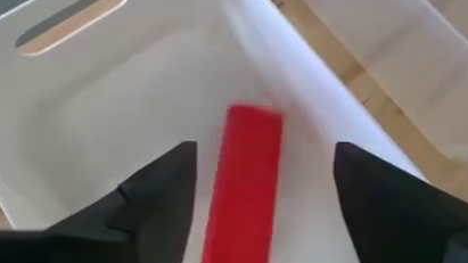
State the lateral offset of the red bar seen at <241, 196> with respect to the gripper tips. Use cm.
0.8 cm left
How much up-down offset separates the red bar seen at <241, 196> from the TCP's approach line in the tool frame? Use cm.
5.5 cm down
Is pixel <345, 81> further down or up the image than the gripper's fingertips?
up
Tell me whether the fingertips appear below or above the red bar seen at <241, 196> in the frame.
above
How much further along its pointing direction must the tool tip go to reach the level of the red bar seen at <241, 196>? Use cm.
around 6.1 cm
